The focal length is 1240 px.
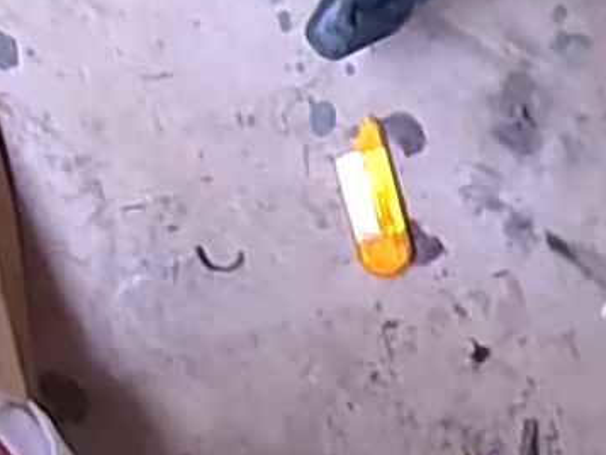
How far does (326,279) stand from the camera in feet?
1.780

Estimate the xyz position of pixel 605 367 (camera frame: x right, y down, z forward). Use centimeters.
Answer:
(13.8, 6.4, 55.7)

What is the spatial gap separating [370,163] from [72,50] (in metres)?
0.134

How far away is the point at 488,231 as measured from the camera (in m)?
0.545

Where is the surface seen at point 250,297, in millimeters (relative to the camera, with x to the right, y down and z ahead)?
(-23, 31, 541)

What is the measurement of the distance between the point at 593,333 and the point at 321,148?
0.150 metres

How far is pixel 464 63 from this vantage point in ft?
1.750

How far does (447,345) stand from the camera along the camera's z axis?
550mm

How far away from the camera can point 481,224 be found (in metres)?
0.545

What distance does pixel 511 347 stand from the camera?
553mm

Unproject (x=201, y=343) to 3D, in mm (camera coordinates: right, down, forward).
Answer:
(-44, 50, 541)

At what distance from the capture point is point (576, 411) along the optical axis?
559 millimetres

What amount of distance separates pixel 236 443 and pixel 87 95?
16.4cm

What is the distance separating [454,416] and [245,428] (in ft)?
0.307

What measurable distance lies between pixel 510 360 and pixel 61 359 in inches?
7.74

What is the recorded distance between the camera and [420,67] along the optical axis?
0.533 metres

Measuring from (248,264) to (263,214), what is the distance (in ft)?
0.074

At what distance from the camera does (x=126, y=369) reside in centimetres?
53.8
